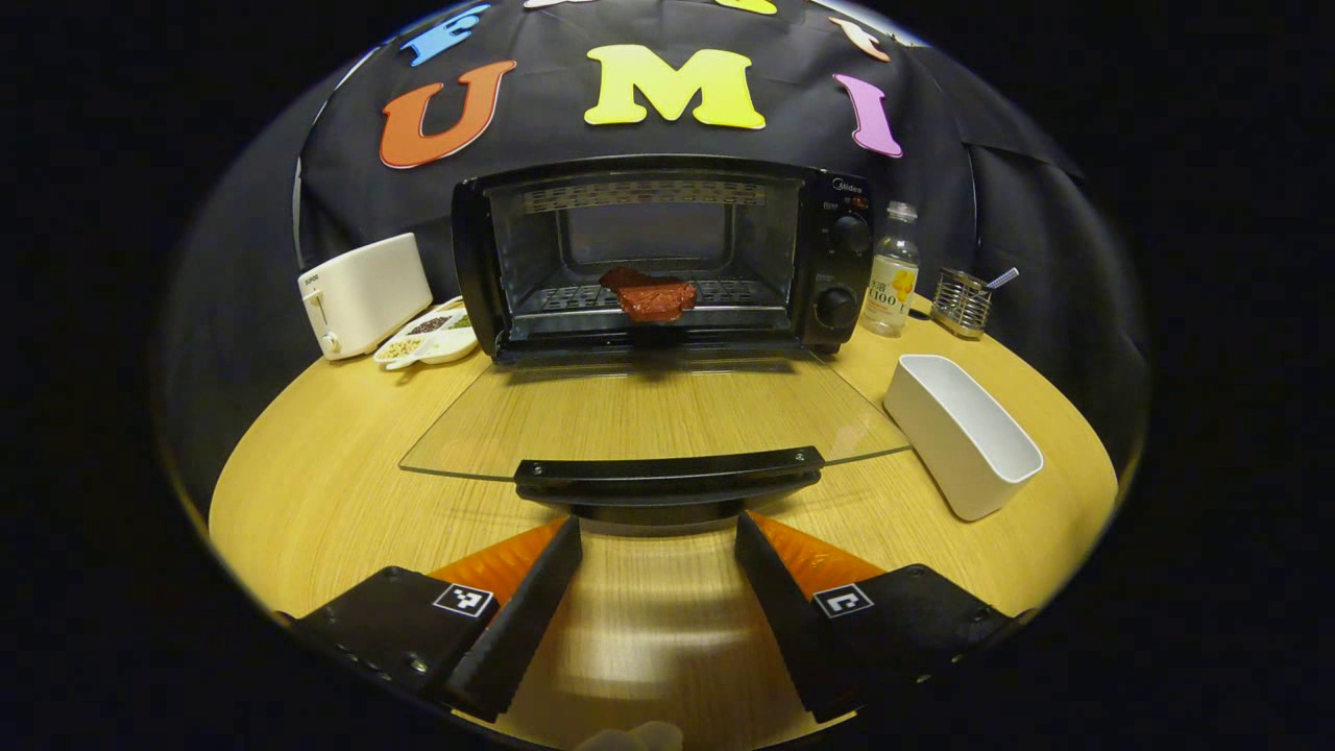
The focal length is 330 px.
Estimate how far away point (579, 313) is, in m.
0.289
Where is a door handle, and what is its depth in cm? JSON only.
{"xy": [668, 475], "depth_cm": 13.3}
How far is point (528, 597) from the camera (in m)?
0.077
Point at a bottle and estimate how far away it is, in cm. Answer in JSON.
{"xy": [893, 273], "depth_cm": 29.7}
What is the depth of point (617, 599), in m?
0.121
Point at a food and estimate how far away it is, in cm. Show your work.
Pixel: (649, 295)
Endpoints: (615, 293), (690, 309)
Size in the image = sqrt((690 - 615)^2 + (309 - 293)^2) = 77 px
Real size ≈ 6.4 cm
Distance from the camera = focal length * real size / size in the image = 330 * 6.4 / 77 = 27.4 cm
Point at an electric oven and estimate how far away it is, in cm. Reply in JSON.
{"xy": [668, 256], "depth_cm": 43.8}
